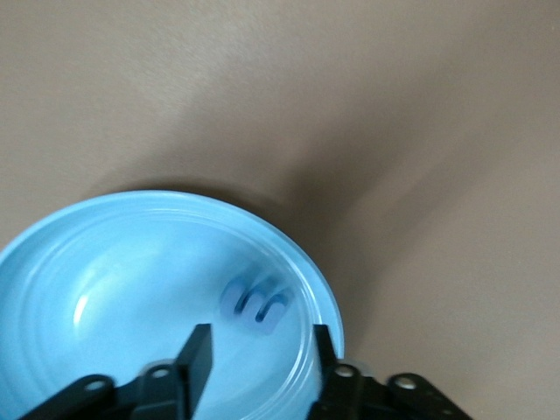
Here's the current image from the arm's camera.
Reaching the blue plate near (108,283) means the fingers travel 0.088 m to the left, 0.020 m up and 0.027 m forward.
